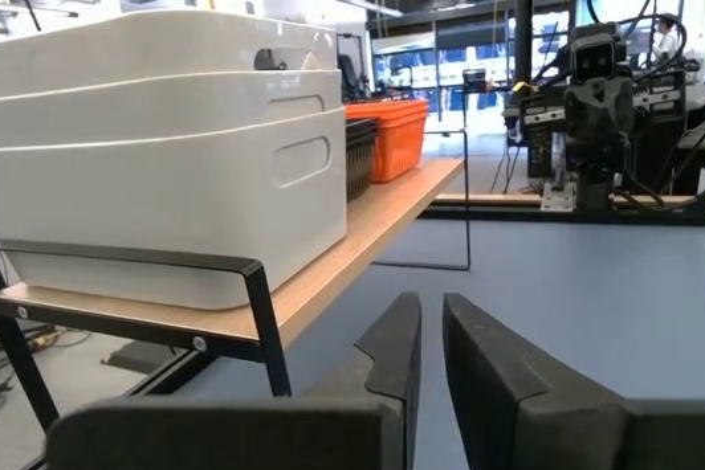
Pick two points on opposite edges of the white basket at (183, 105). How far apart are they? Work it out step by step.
True span ≈ 2.2 cm
Edges: (147, 78), (153, 136)
Span in the image = √((153 − 147)² + (136 − 78)²) = 58 px
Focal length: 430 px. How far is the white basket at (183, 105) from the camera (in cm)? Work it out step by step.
Depth = focal length × true span ÷ span in the image = 430 × 2.2 ÷ 58 = 16.3 cm
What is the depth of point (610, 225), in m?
0.674
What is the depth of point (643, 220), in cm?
67.0
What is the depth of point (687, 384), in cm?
33.5
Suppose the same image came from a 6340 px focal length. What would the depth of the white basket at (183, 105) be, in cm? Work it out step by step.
Depth = focal length × true span ÷ span in the image = 6340 × 2.2 ÷ 58 = 240.5 cm
